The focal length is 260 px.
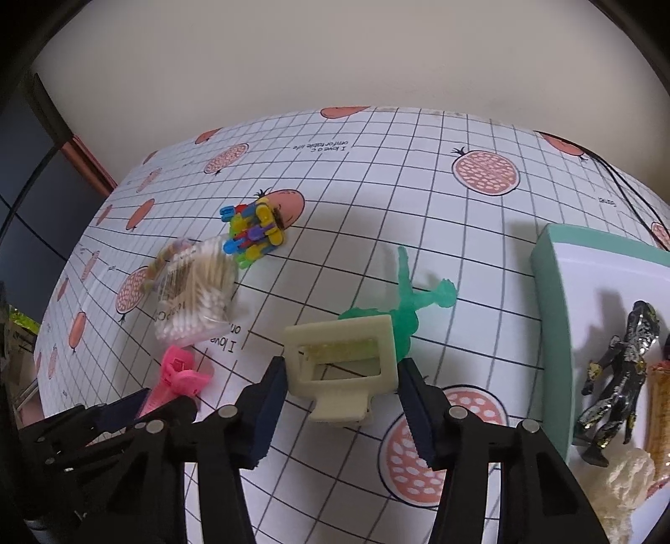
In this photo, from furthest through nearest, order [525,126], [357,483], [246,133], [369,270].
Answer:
[246,133] → [525,126] → [369,270] → [357,483]

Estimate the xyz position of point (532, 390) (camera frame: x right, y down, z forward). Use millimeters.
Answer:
(105, 52, 105)

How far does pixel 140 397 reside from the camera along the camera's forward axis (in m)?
0.132

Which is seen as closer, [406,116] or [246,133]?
[406,116]

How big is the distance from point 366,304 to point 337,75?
36.1cm

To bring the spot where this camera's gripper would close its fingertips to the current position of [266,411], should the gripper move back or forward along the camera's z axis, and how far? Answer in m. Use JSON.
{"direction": "back", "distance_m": 0.045}

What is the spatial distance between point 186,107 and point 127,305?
0.496 meters

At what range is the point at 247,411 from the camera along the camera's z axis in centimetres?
7.8

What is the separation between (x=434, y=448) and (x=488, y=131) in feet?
0.997

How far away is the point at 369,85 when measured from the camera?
28.3cm

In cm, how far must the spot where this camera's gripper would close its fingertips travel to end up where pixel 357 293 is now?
4.8

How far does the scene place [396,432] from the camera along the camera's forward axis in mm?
116

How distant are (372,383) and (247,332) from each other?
0.315ft

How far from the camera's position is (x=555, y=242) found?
0.106 m

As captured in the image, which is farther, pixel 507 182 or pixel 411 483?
pixel 507 182

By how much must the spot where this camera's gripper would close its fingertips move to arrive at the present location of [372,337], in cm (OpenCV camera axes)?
(1.3, -1.8, -2.0)

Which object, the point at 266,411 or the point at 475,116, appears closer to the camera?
the point at 266,411

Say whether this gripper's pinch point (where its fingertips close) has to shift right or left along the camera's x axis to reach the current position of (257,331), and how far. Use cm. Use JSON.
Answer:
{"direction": "left", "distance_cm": 5.5}

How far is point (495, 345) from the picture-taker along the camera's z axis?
0.122m

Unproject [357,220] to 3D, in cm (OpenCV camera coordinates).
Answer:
(1.3, -5.5, 18.4)

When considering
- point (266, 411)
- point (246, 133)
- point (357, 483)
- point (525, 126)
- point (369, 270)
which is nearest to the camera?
point (266, 411)

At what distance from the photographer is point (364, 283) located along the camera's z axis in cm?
15.9

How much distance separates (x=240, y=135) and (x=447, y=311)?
0.393 metres

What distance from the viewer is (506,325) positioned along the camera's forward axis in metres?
0.125

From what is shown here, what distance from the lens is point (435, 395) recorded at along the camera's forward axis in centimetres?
8.4

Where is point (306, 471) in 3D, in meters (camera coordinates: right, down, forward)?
(-0.018, 0.096, 0.115)

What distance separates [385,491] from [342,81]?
464 millimetres
